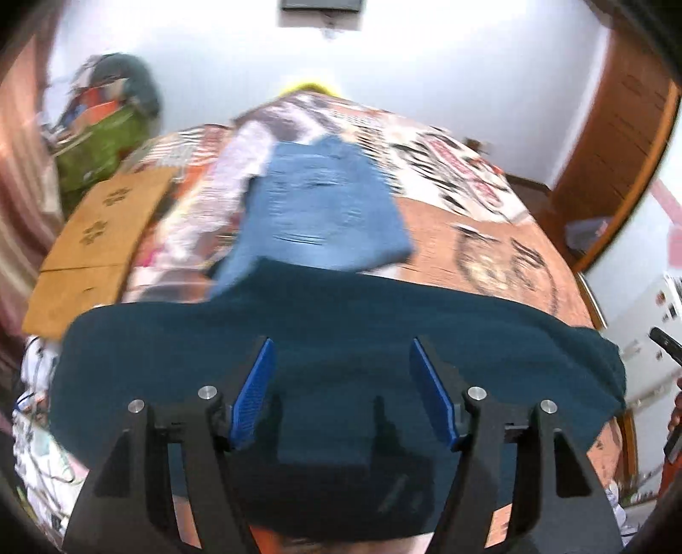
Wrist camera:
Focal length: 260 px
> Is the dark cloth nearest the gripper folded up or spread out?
Spread out
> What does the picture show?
A two-fingered gripper faces a bed with a patterned cover, with a dark cloth and a denim item lying on it.
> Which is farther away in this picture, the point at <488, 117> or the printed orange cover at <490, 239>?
point at <488, 117>
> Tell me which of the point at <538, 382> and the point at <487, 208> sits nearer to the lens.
point at <538, 382>
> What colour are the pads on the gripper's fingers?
The pads on the gripper's fingers are blue.
